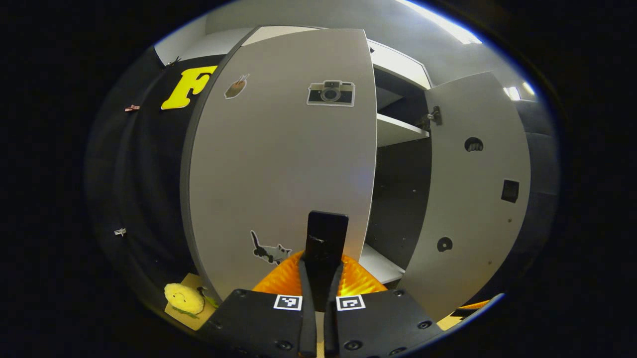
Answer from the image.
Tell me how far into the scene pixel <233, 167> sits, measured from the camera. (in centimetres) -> Estimated at 14.1 centimetres.
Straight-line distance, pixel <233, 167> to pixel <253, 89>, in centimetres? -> Approximately 10.0 centimetres.
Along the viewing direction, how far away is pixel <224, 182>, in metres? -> The camera is 0.142 metres from pixel <224, 182>.
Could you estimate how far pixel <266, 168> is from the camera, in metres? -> I'd say 0.144 metres.
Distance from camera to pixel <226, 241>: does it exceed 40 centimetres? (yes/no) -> No.
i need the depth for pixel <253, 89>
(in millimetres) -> Somewhere near 136 millimetres.
